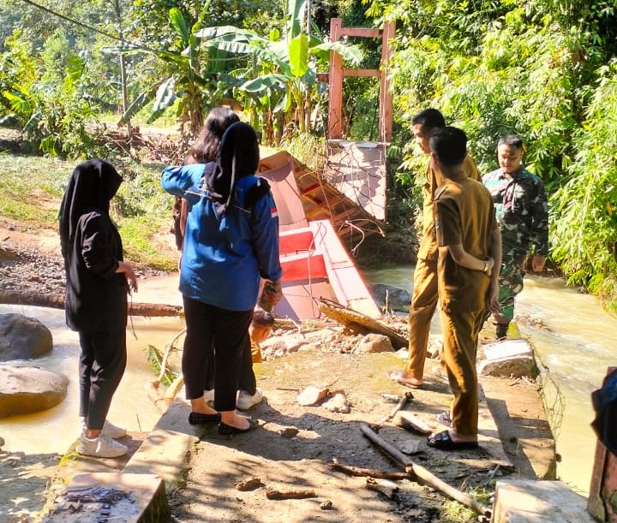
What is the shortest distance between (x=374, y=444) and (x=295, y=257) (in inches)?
175

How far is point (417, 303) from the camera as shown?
394 cm

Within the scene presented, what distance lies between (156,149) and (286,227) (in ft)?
35.7

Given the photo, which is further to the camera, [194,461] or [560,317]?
[560,317]

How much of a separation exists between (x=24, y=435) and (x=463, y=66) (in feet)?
26.8

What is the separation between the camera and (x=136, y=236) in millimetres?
11406

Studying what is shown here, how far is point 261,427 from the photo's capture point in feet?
11.7

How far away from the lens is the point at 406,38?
12.0 m

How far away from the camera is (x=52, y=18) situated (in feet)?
91.8

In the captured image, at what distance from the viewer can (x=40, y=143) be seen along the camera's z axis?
54.1 ft

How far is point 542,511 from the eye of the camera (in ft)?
6.86

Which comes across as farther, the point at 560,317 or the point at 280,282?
the point at 560,317

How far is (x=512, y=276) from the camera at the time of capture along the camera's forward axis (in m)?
5.18

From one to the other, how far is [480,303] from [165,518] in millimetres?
1798

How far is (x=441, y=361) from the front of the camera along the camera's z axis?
451cm

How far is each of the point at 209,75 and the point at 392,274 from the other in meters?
6.68

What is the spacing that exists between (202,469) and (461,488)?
4.01 feet

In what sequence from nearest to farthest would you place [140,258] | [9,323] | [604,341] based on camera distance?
[9,323] < [604,341] < [140,258]

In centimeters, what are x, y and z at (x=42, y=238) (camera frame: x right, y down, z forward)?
(-441, -38, 1070)

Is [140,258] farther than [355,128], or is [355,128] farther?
[355,128]

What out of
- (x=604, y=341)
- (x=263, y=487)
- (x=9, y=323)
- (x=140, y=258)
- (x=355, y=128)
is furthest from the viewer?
(x=355, y=128)

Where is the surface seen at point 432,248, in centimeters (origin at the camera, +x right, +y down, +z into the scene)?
(74, -8, 384)

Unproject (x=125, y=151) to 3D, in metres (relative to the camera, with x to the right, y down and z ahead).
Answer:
(-4.57, -2.76, 16.11)
